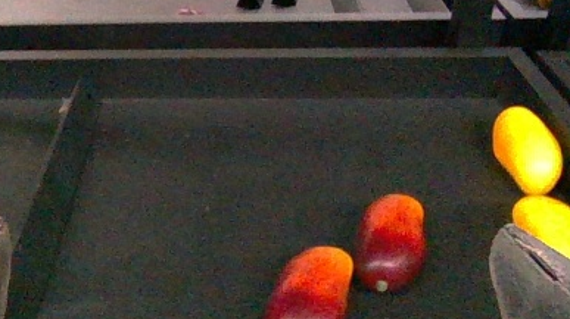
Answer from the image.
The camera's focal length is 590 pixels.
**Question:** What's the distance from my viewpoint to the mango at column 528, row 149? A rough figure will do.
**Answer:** 666 mm

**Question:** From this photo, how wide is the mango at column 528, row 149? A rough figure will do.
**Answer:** 66 mm

